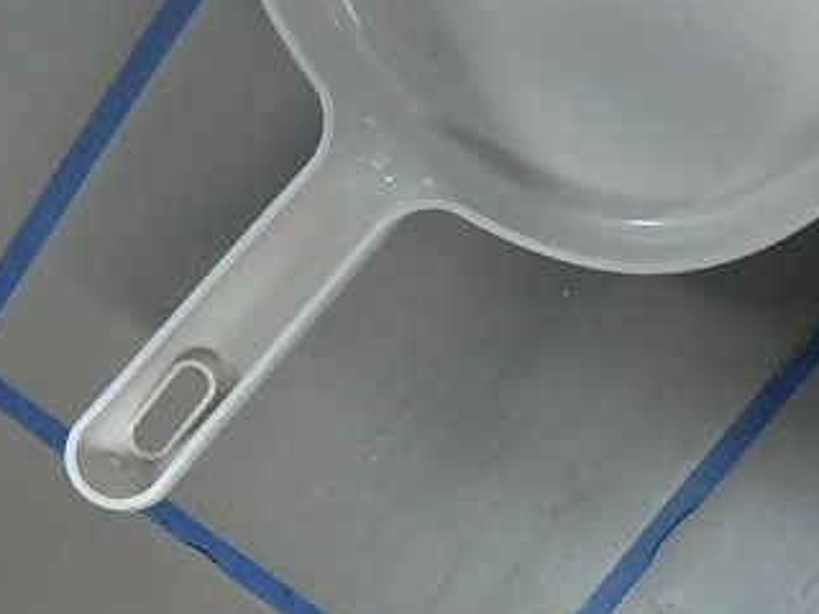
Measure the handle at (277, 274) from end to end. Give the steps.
Physical size ≈ 12.6 cm
Edge pixels: (87, 498), (383, 152)
Size in pixels = √((383 − 87)² + (498 − 152)²) = 455 px
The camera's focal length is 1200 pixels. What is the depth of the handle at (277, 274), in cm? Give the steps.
Distance from the camera = focal length × physical size ÷ size in pixels = 1200 × 12.6 ÷ 455 = 33.2 cm
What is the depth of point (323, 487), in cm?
42.5
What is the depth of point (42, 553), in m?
0.435
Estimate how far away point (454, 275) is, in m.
0.406
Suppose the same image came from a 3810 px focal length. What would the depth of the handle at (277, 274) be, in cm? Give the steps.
Distance from the camera = focal length × physical size ÷ size in pixels = 3810 × 12.6 ÷ 455 = 105.5 cm
